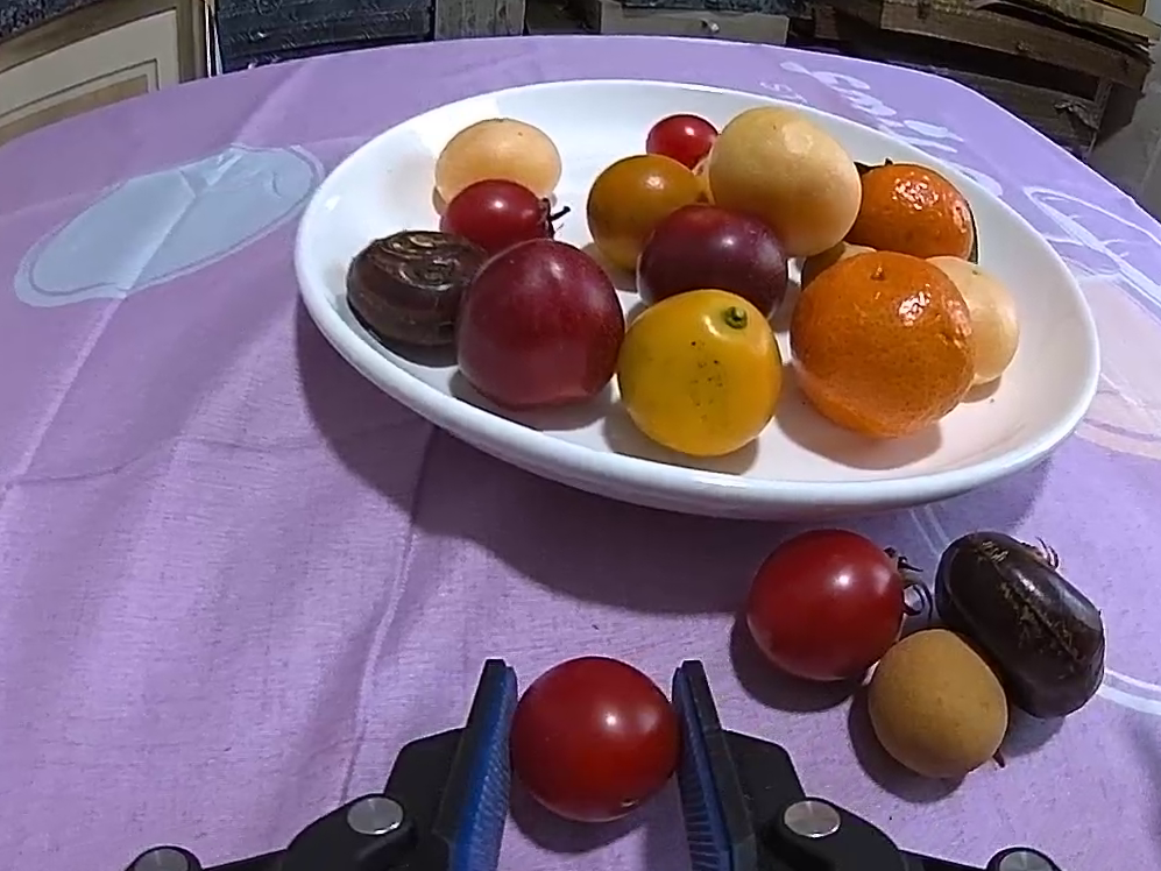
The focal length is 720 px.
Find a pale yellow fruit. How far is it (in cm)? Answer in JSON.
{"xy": [776, 165], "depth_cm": 17.7}
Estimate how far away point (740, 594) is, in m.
0.155
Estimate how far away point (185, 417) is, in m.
0.186
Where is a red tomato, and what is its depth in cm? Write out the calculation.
Pixel: (594, 744)
Edge pixels: (540, 676), (643, 800)
Span in the image = sqrt((643 - 540)**2 + (800 - 676)**2) = 161 px
True span ~ 2.6 cm
Depth = focal length * true span / span in the image = 720 * 2.6 / 161 = 11.6 cm
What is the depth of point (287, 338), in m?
0.210
